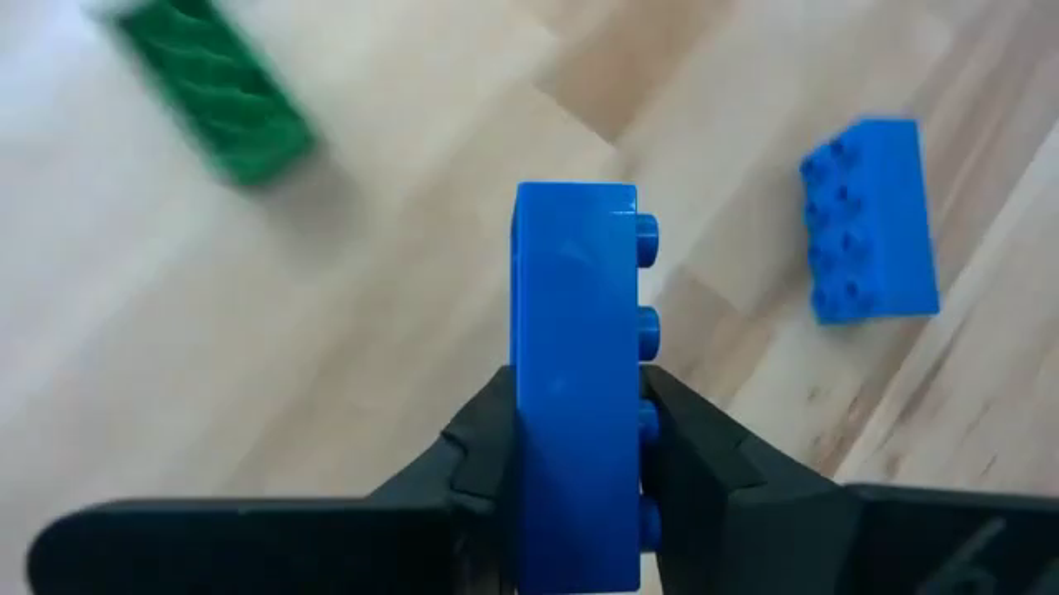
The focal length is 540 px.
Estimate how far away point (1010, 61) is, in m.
0.220
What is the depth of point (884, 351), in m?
0.196
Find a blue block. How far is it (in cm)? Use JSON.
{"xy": [862, 172], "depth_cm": 17.4}
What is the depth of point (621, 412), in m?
0.085
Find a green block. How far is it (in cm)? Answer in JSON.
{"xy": [249, 126], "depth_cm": 16.4}
